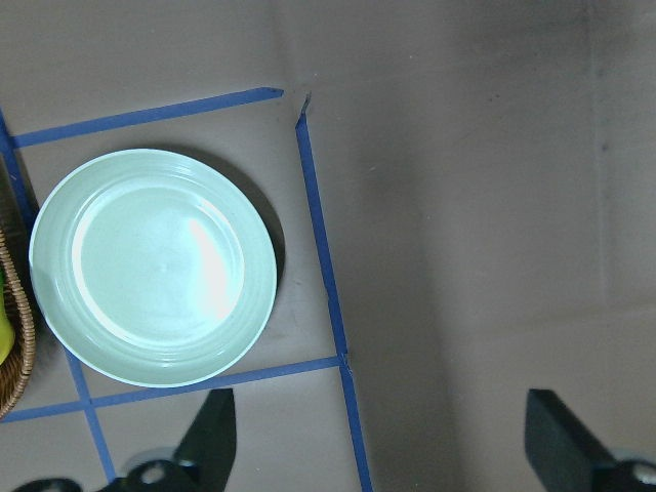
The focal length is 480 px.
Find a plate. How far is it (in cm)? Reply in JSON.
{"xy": [154, 260], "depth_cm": 40.6}
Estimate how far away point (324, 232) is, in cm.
40.9
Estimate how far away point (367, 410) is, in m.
0.450
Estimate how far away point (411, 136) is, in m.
0.391
